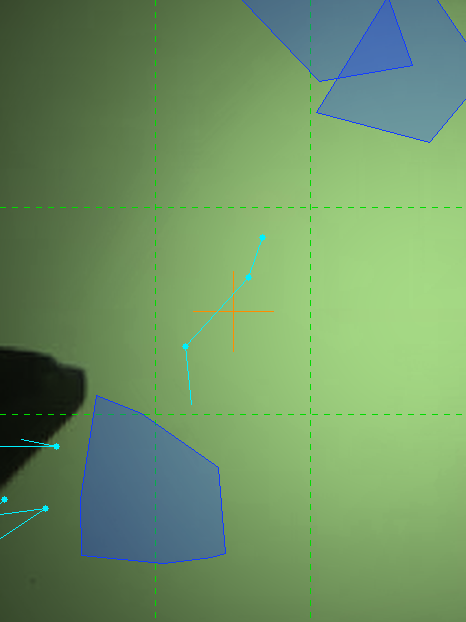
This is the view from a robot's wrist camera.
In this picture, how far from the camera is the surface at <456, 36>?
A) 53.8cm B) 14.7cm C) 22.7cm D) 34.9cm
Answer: D) 34.9cm
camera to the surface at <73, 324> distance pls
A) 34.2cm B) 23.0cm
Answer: A) 34.2cm
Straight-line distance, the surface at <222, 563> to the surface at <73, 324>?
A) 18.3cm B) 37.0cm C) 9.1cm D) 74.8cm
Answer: C) 9.1cm
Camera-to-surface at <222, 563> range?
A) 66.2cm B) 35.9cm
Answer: B) 35.9cm
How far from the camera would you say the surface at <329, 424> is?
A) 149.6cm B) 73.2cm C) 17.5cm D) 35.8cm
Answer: D) 35.8cm
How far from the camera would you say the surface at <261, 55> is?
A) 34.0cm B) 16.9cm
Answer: A) 34.0cm
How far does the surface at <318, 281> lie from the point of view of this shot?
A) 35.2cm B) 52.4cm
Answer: A) 35.2cm
